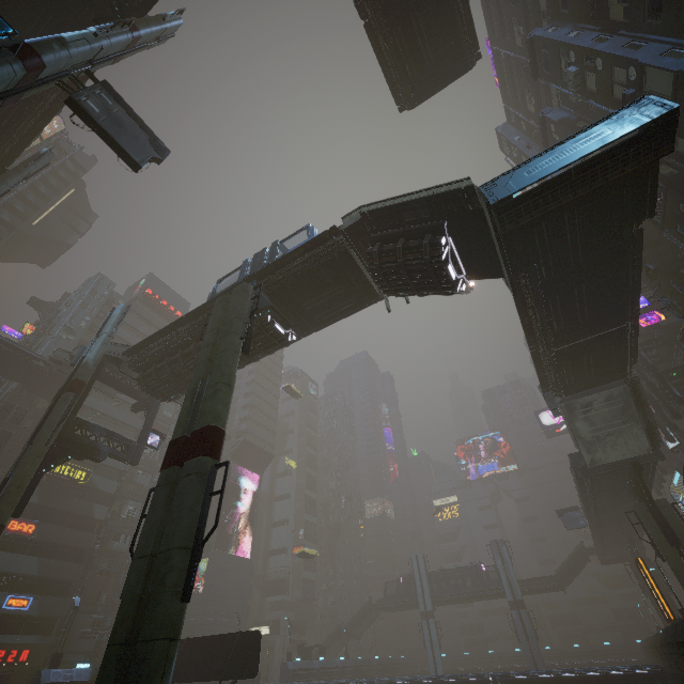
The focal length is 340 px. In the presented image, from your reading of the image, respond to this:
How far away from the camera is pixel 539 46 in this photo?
2514 centimetres

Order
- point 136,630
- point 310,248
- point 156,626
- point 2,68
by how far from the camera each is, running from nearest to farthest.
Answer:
point 156,626 → point 136,630 → point 2,68 → point 310,248

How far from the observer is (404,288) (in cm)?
1739

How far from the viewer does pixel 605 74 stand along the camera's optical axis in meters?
19.6

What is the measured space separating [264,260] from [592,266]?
17.5 metres

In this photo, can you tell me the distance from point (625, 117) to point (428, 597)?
67.3m

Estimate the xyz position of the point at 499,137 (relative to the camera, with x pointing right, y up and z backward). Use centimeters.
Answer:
(2005, 2603, -4350)

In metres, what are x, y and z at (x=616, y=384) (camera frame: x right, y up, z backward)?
(19.38, -2.98, -24.17)

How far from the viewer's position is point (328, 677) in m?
49.4

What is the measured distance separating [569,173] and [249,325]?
47.1 feet

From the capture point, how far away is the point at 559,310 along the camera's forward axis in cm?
1800

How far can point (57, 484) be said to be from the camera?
3853cm

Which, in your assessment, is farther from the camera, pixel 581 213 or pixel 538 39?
pixel 538 39

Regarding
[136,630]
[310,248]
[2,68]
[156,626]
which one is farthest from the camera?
[310,248]

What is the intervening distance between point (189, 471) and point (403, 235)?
13094 mm

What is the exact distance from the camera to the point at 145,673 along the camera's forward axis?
7.43 m

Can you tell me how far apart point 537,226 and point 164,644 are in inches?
718

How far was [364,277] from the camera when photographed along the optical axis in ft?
64.1

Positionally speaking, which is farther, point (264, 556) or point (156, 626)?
point (264, 556)

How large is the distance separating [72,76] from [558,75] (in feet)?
97.0

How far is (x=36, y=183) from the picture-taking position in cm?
5238

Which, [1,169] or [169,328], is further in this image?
[1,169]

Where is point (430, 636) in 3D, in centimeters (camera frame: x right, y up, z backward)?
(1376, -4595, -5338)
